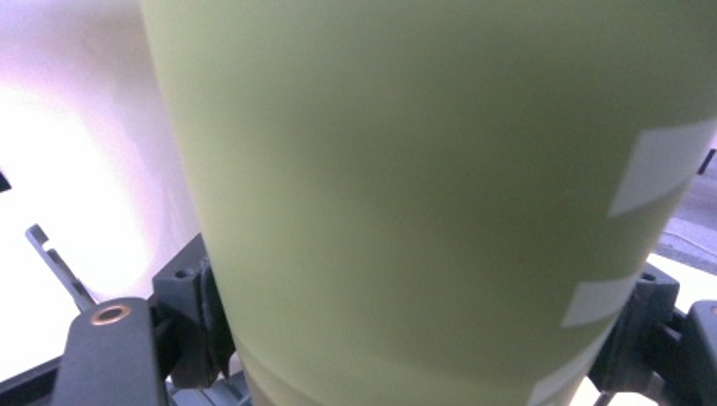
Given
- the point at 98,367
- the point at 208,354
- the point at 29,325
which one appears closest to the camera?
the point at 98,367

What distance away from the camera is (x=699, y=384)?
61mm

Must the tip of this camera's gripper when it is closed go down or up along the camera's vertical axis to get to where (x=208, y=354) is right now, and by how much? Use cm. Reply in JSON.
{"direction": "down", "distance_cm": 2.3}

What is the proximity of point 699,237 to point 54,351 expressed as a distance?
1.773m

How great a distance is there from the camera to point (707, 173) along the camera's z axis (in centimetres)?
163.1

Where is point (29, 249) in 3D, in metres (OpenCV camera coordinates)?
(-0.270, 0.039, 0.300)

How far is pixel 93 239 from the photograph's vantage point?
11.8 centimetres

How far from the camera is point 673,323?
0.067 metres

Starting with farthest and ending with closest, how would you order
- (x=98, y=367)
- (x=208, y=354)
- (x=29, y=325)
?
(x=29, y=325)
(x=208, y=354)
(x=98, y=367)

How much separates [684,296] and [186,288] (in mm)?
321

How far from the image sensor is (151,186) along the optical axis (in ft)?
0.375

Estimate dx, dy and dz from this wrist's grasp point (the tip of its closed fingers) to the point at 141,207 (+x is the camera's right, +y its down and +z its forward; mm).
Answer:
(-78, -5, 4)

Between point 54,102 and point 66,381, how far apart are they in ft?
0.274

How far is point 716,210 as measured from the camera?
1421mm

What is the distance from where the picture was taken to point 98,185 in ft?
0.367

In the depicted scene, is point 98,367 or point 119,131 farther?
point 119,131

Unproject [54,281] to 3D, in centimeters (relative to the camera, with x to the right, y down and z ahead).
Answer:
(-22.6, 5.9, 27.2)

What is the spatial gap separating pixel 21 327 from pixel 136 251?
0.218 metres

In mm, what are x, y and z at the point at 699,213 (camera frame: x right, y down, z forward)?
(1319, 44, 1411)

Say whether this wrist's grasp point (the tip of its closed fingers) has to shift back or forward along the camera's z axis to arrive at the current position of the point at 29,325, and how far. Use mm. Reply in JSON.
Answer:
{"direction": "forward", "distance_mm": 128}

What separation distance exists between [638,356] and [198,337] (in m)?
0.084

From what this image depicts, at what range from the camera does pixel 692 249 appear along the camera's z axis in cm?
125.6

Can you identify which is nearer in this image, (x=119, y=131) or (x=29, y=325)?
(x=119, y=131)

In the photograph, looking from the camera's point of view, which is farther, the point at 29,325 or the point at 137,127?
the point at 29,325

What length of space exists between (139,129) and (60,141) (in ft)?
0.070

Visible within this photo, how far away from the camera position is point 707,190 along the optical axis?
153.0cm

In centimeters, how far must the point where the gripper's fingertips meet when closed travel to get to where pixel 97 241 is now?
9.4
